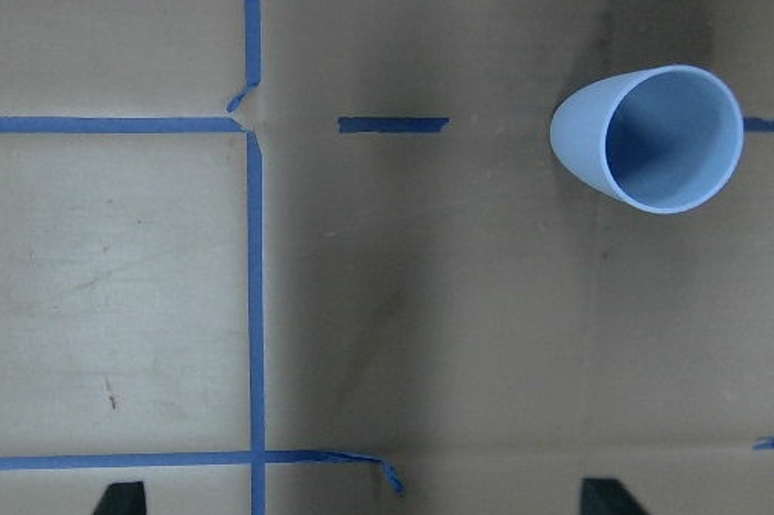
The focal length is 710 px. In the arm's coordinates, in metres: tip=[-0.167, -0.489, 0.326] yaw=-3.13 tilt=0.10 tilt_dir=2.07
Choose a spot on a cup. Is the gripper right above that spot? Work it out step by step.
Cup: pixel (653, 137)
Going straight down, the gripper lands at: (307, 223)
Offset right in the picture: about 0.221 m
Offset up in the picture: about 0.058 m
Picture right, in the arm's axes = (cos(yaw), sin(yaw)) = (cos(-3.13), sin(-3.13)) = (-1.000, -0.012)
Picture up, in the arm's axes = (-sin(yaw), cos(yaw)) = (0.012, -1.000)
Move = offset right * picture right + offset up * picture up = 0.221 * (-1.000, -0.012) + 0.058 * (0.012, -1.000) = (-0.220, -0.061) m
Goal = tip + move = (-0.167, -0.489) + (-0.220, -0.061) = (-0.387, -0.550) m
Length of the move = sqrt((-0.220)^2 + (-0.061)^2) = 0.228 m
Lined up (within 0.02 m)? 0.228 >= 0.02, so no
